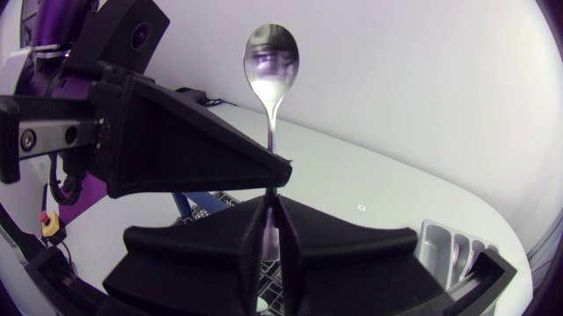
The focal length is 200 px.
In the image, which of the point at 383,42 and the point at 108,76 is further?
the point at 383,42

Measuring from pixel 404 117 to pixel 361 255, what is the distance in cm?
62.6

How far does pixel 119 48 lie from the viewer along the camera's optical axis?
2.86 inches

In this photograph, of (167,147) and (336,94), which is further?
(336,94)

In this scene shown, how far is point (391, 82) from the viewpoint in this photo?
0.494 m

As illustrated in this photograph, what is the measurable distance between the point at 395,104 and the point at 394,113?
0.104 ft

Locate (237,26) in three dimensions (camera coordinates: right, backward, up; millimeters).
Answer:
(-150, -709, 503)

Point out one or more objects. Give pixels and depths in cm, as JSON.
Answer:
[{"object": "spoon", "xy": [270, 61], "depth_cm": 9.4}]

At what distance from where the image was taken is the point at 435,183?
47.8cm

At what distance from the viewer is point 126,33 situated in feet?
0.234

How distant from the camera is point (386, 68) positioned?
0.483 m

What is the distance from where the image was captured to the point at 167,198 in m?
0.453

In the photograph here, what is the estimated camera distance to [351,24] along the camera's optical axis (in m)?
0.474

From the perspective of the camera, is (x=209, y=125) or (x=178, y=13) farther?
(x=178, y=13)

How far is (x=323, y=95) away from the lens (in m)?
0.657

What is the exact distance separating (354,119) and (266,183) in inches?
24.37

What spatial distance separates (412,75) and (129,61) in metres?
0.618

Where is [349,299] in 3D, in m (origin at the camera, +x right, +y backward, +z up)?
(0.015, -0.029, -0.030)
